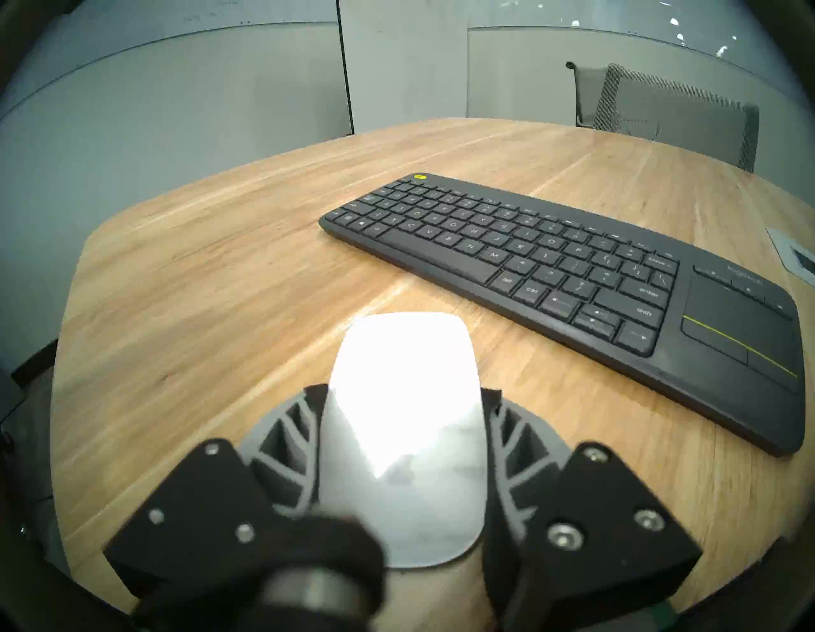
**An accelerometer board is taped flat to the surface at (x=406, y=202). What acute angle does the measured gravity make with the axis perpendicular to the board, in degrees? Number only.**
4

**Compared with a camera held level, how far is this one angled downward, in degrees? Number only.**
40

